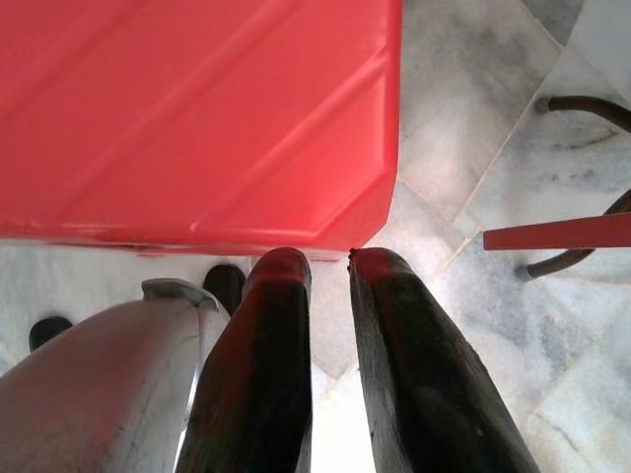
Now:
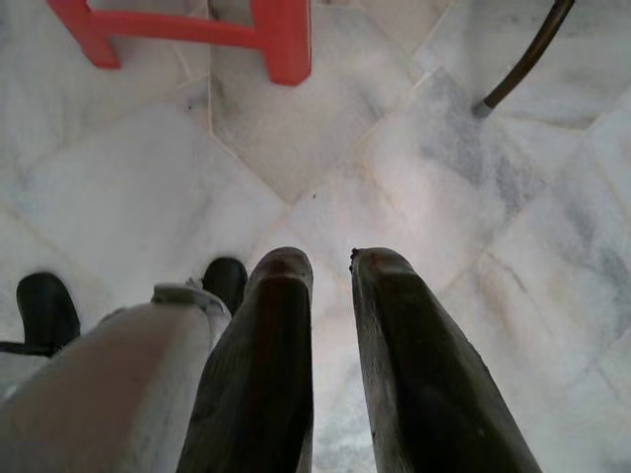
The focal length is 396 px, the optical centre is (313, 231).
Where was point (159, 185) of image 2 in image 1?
hidden
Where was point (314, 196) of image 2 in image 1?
[358, 370]
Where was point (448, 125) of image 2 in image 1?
[490, 289]
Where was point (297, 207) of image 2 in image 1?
[342, 381]
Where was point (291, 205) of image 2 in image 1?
[336, 380]
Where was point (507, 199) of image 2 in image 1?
[553, 359]
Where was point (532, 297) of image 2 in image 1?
[585, 456]
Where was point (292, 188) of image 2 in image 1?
[337, 363]
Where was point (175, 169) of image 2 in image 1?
hidden
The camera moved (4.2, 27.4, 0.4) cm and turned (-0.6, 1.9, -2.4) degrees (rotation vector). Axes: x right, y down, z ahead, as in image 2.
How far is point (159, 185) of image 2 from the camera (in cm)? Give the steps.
In image 1: hidden, so can't triangulate
Estimated depth ~ 61.4 cm
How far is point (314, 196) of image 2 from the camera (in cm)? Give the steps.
In image 1: (358, 370)
Lens distortion: small
Corrected for the turn = (358, 370) rotated by (0.6, -1.9, 2.4) degrees = (339, 366)
Parallax in y = 366 - 196 = 170 px
Pixels from centre = 366 - 231 = 135 px
Depth = (focal length * move down - pixels from centre * move ahead) / parallax = (396 * 27.4 - 135 * 0.4) / 170 = (10850.4 - 54) / 170 = 10796.4 / 170 = 63.5 cm
